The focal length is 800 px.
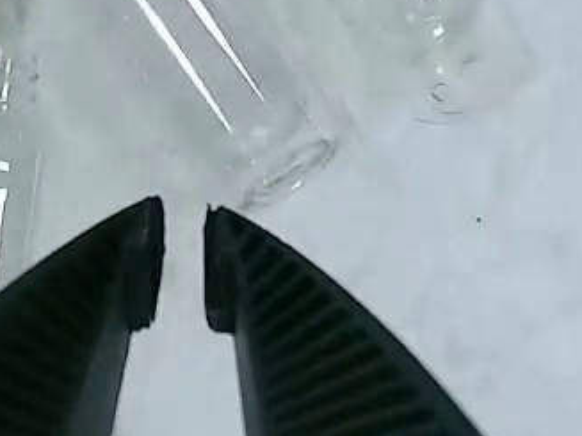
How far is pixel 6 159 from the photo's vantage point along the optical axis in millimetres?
241

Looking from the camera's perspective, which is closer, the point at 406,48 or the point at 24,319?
the point at 24,319

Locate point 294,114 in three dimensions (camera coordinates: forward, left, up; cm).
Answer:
(24.8, -0.1, 3.2)

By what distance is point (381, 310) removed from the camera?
27.0 centimetres

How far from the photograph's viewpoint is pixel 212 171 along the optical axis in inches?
9.85

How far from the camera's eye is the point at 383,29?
0.244m

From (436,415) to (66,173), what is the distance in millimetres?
177

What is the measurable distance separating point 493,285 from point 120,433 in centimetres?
13.2

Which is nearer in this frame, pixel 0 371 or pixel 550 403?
pixel 0 371

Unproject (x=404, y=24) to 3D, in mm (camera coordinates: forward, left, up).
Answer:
(244, -35, 59)

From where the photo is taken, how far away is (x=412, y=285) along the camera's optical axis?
0.881ft

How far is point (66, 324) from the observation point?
0.107 metres

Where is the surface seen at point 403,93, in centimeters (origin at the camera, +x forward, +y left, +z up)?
(25.0, -3.5, 3.9)

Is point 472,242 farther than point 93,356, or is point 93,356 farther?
point 472,242

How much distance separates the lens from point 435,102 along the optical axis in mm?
252

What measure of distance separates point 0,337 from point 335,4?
0.167m

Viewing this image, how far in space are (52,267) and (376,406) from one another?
0.171ft

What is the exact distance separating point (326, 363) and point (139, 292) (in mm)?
39

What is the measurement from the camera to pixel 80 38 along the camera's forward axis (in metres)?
0.234

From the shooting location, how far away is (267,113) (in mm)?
247

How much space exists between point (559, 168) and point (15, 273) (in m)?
0.176
